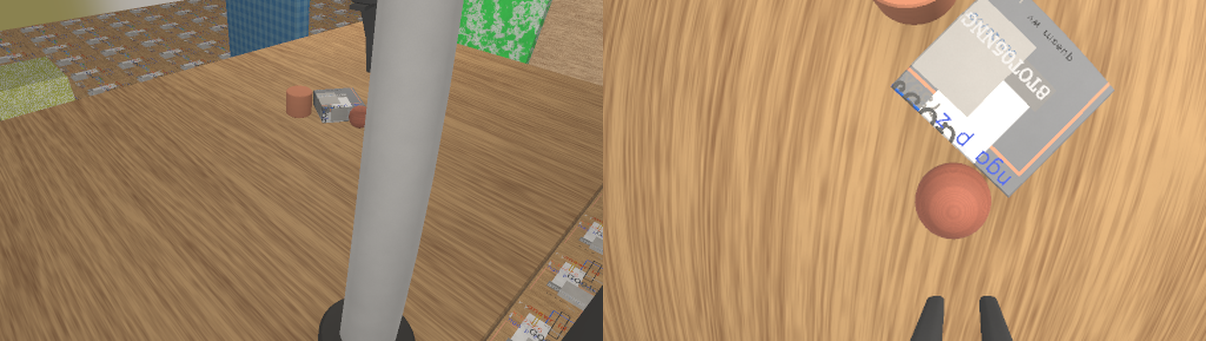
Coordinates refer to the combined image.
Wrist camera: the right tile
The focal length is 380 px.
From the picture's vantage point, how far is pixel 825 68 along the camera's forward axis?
8.20 inches

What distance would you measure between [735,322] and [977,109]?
23.1cm

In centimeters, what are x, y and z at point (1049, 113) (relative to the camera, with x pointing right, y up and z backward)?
(6.8, 2.8, -17.0)

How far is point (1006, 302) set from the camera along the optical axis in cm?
22.4

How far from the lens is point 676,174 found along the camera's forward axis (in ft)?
0.763

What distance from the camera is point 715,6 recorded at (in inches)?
8.17

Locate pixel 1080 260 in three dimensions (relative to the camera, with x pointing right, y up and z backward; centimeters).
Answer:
(11.0, -5.6, -21.4)

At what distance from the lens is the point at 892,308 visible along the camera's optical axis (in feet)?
0.766

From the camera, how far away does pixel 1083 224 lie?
0.686ft

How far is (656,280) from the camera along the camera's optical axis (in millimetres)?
254

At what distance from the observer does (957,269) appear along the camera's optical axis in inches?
8.79

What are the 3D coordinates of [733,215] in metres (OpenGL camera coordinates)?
(-0.114, -0.027, -0.233)

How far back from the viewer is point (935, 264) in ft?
0.736
